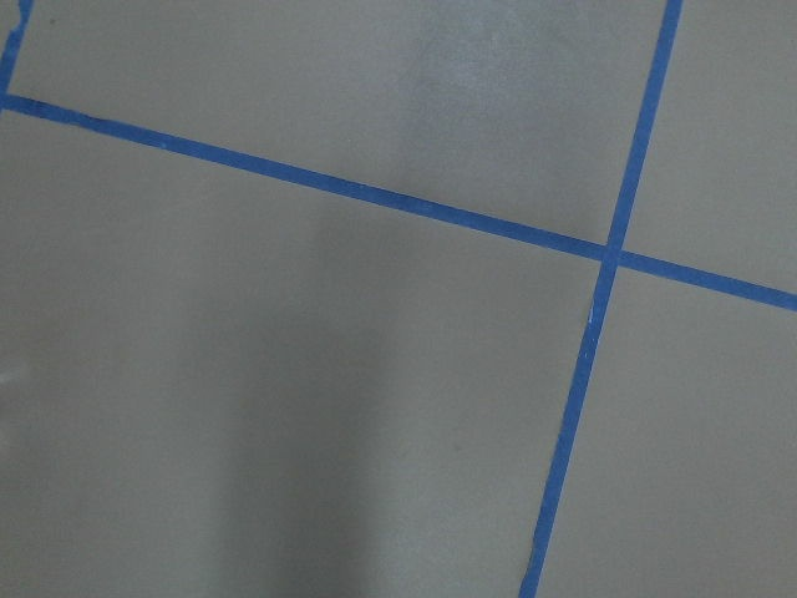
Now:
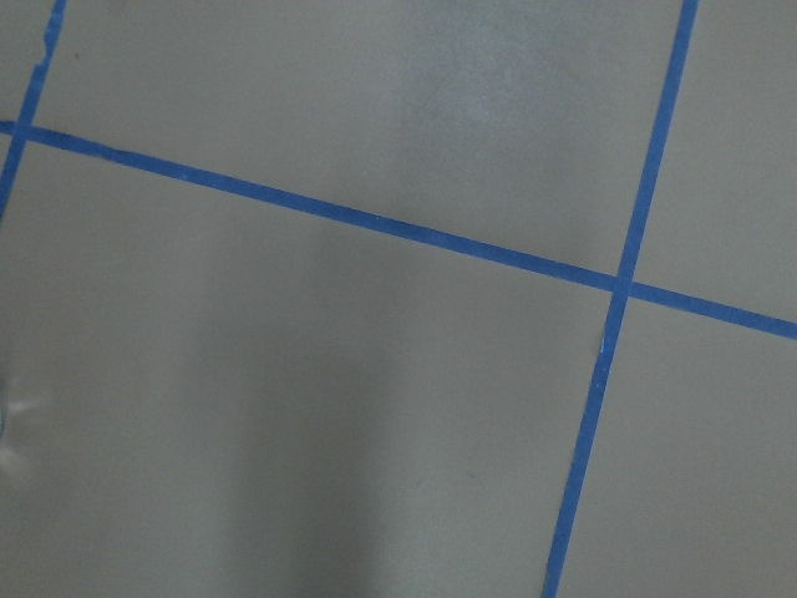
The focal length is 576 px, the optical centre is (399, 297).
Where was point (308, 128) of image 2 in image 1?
[291, 95]
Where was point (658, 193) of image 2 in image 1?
[648, 161]
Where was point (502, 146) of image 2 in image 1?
[490, 113]
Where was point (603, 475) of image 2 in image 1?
[591, 446]
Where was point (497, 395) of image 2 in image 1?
[484, 366]
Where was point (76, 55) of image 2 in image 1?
[52, 20]
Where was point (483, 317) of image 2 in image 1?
[471, 287]
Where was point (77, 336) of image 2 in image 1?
[58, 309]
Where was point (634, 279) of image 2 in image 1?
[624, 248]
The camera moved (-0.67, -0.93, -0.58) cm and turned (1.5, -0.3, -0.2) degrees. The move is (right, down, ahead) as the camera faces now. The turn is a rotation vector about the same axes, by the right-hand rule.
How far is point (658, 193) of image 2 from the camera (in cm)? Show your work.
In image 1: (648, 161)
Lens distortion: small
Corrected for the turn = (648, 161) rotated by (-1.5, 0.3, 0.2) degrees = (651, 177)
Parallax in y = 177 - 193 = -16 px
Pixels from centre = 177 - 297 = -120 px
Depth = (focal length · move down - pixels from centre · move ahead) / parallax = (576 · (-0.93) - (-120) · (-0.58)) / (-16) = (-535.68 - 69.6) / (-16) = -605.28 / (-16) = 37.8 cm
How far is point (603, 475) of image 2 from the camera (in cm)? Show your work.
In image 1: (591, 446)
Lens distortion: small
Corrected for the turn = (591, 446) rotated by (-1.5, 0.3, 0.2) degrees = (595, 463)
Parallax in y = 463 - 475 = -12 px
Pixels from centre = 463 - 297 = 166 px
Depth = (focal length · move down - pixels from centre · move ahead) / parallax = (576 · (-0.93) - 166 · (-0.58)) / (-12) = (-535.68 - (-96.28)) / (-12) = -439.4 / (-12) = 36.6 cm
